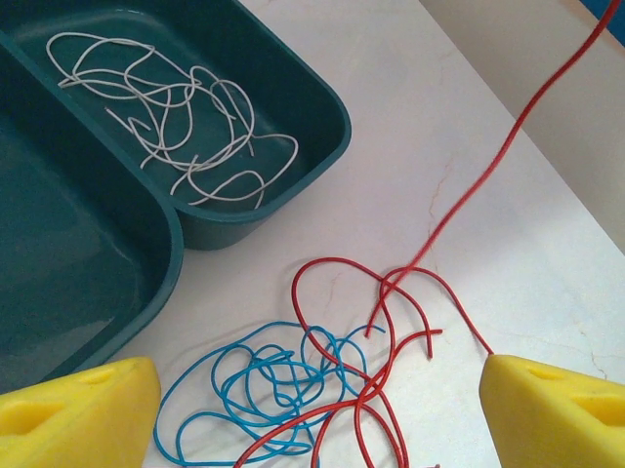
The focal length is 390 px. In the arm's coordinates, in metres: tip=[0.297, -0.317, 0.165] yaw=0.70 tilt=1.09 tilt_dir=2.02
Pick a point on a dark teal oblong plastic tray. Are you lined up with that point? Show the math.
Dark teal oblong plastic tray: at (216, 34)
Going straight down, the gripper lands at: (204, 435)
Error right in the image ≈ -0.044 m (measured parallel to the ground, though from here the point appears right of the landing spot)
Error up in the image ≈ 0.287 m
Image right, in the arm's axes = (cos(yaw), sin(yaw)) = (cos(0.70), sin(0.70)) = (0.765, 0.644)
Image up, in the arm's axes = (-sin(yaw), cos(yaw)) = (-0.644, 0.765)
Move = error right × image right + error up × image up = -0.044 × (0.765, 0.644) + 0.287 × (-0.644, 0.765) = (-0.218, 0.191) m
Goal = tip + move = (0.297, -0.317) + (-0.218, 0.191) = (0.079, -0.126) m
Distance to move = √((-0.218)² + 0.191²) = 0.290 m
Lined up (within 0.02 m)? 0.290 ≥ 0.02, so no
